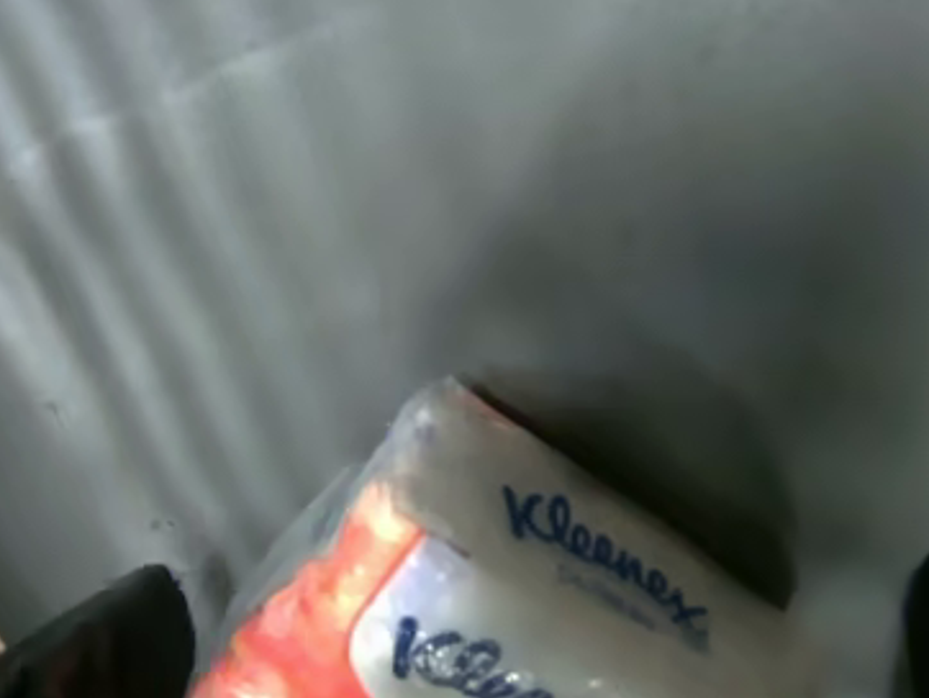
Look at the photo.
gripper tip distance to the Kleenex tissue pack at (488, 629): 25 millimeters.
